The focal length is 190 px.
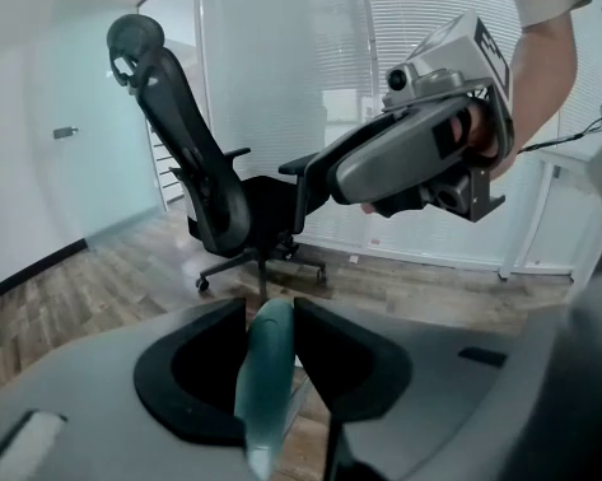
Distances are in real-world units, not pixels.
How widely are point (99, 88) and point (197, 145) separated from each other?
1736mm

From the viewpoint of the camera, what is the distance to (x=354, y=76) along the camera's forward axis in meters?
0.77

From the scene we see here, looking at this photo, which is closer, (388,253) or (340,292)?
(340,292)

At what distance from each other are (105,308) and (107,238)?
3.298 ft

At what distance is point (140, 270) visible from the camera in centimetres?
99.9

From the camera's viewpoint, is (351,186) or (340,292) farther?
(340,292)

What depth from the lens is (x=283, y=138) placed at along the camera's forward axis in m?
1.04

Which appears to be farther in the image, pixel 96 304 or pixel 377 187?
pixel 96 304

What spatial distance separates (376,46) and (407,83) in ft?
3.32

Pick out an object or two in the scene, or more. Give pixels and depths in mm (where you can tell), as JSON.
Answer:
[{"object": "black office chair", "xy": [223, 201], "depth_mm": 599}, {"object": "teal handle", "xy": [266, 377]}]

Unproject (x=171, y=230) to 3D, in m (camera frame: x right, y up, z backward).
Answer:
(-1.125, 0.051, -1.444)

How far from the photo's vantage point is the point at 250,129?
106.1cm

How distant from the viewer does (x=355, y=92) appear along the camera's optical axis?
80.6 cm

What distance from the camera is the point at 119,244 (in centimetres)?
120.3

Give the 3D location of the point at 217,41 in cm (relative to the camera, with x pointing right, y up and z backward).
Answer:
(-49.9, 130.0, -76.6)

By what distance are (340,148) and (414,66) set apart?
0.10 metres

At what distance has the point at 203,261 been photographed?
3.730 ft

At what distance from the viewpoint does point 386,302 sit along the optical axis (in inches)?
36.03
